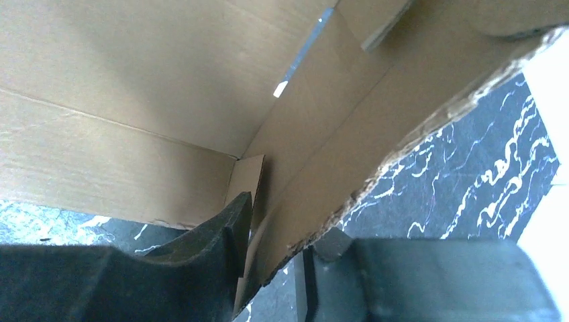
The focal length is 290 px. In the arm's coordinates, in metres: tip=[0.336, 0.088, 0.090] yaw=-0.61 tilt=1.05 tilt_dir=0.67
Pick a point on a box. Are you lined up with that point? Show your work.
Box: pixel (147, 127)
Where the gripper would land if it went straight down: (269, 198)
Offset right in the image ≈ -0.057 m
Offset up in the image ≈ 0.047 m
Image right, in the arm's axes = (cos(yaw), sin(yaw)) = (cos(-0.61), sin(-0.61)) = (0.820, -0.573)
Image up, in the arm's axes = (-sin(yaw), cos(yaw)) = (0.573, 0.820)
Move = offset right × image right + offset up × image up = -0.057 × (0.820, -0.573) + 0.047 × (0.573, 0.820) = (-0.020, 0.071) m
Goal = tip + move = (0.336, 0.088) + (-0.020, 0.071) = (0.316, 0.159) m
Length of the move = √((-0.020)² + 0.071²) = 0.074 m
Lined up (within 0.02 m)? 0.074 ≥ 0.02, so no
